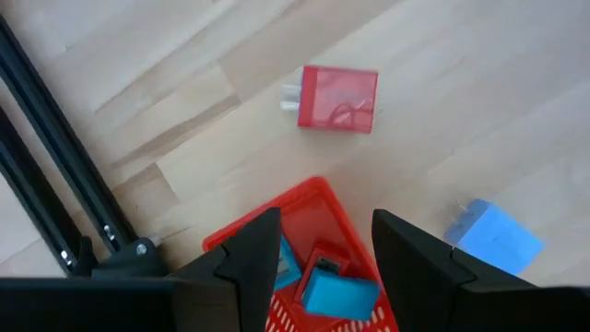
Filling the blank in 'the red block at x=338, y=88 is to the ___ of the blue block at x=486, y=233', which word makes it false, left or right?
Right.
If the blue block at x=486, y=233 were shoved sideways into the red block at x=338, y=88, which side of the blue block at x=486, y=233 would take the hit, left or right, as the camera sees it?
Left.
